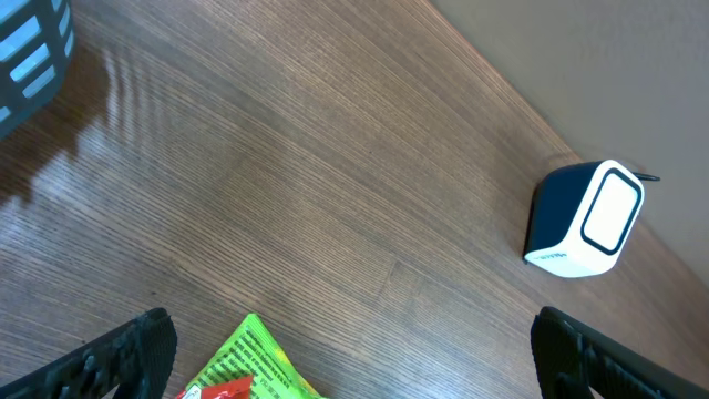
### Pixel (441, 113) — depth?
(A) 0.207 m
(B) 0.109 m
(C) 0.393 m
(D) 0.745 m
C

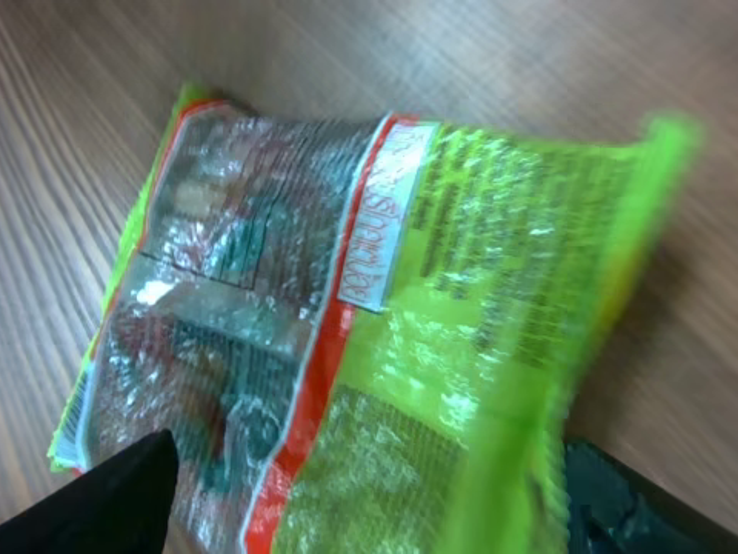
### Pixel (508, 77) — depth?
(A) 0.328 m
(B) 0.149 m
B

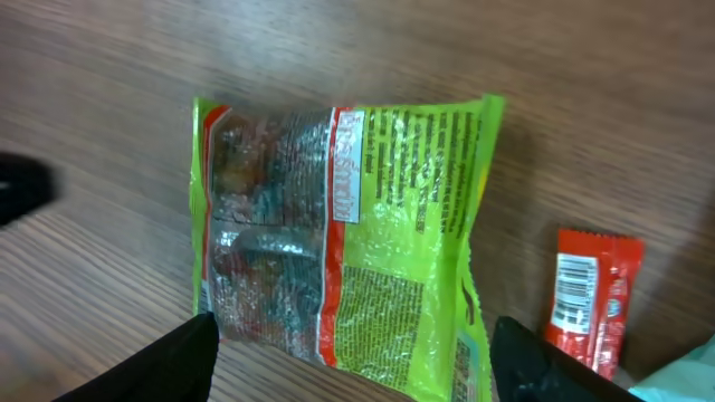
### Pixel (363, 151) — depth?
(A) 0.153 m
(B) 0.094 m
A

